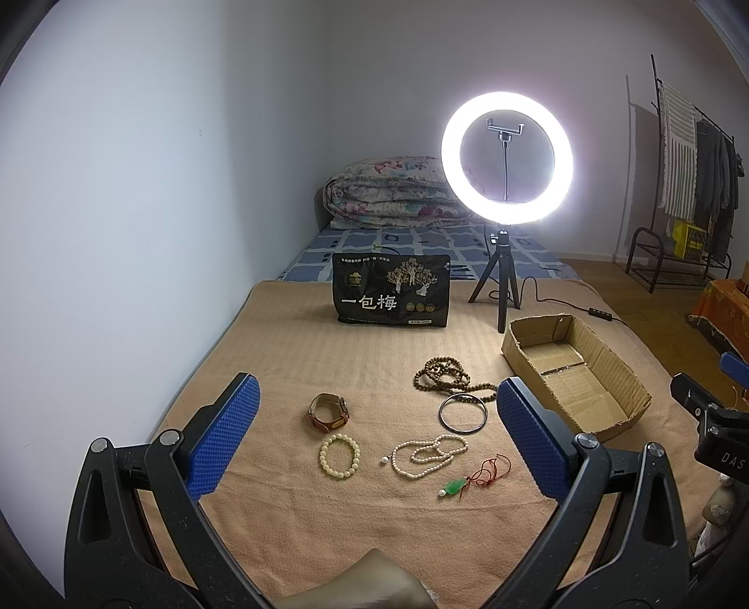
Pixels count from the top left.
If tape were laid horizontally from the left edge of the picture, which would it reach only using more tape, the green pendant or the brown watch?
the green pendant

Suppose the brown watch is centered in the frame; which way should the camera turn to center the green pendant instead, left or right?
right

